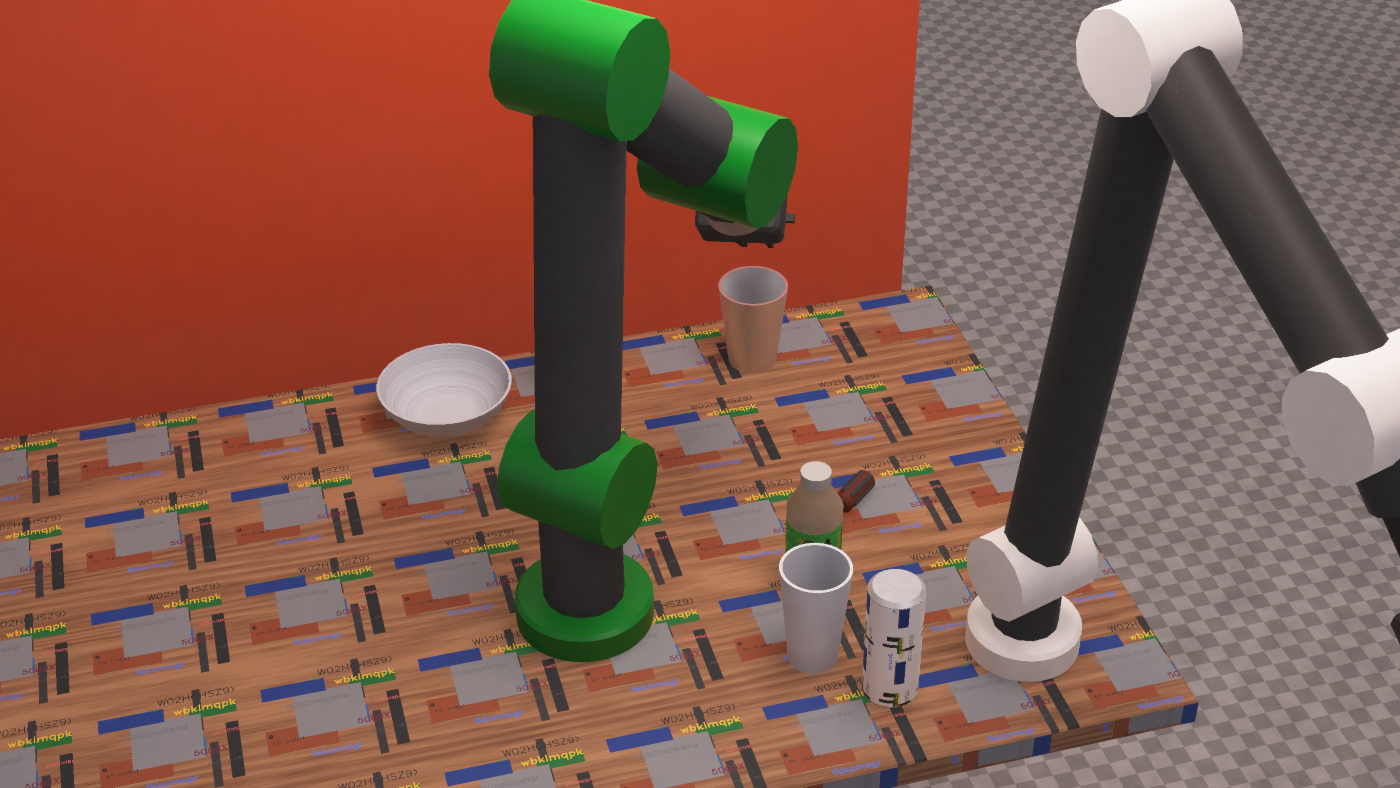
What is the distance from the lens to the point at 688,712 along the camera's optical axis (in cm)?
195.0

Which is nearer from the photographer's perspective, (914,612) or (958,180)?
(914,612)

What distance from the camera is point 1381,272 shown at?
12.878 feet

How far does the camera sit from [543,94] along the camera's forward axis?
1686mm

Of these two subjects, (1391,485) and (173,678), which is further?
(173,678)

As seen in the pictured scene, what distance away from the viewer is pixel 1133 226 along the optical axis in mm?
1638

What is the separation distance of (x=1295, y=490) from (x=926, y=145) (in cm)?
121.7

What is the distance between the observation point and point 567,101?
1.677 meters

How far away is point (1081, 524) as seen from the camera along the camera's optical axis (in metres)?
1.938

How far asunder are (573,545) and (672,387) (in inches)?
17.22

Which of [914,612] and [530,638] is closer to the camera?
[914,612]

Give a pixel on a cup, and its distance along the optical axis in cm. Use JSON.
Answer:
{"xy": [752, 316], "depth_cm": 230.7}

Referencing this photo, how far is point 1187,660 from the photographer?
3.115m

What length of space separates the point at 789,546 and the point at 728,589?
0.269 feet

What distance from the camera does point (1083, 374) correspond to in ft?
5.733

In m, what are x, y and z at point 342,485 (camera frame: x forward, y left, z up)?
(2.214, 0.379, -0.097)

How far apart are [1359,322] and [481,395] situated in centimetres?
113.9

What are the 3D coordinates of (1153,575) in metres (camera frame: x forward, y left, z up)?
(3.264, -0.709, -0.284)
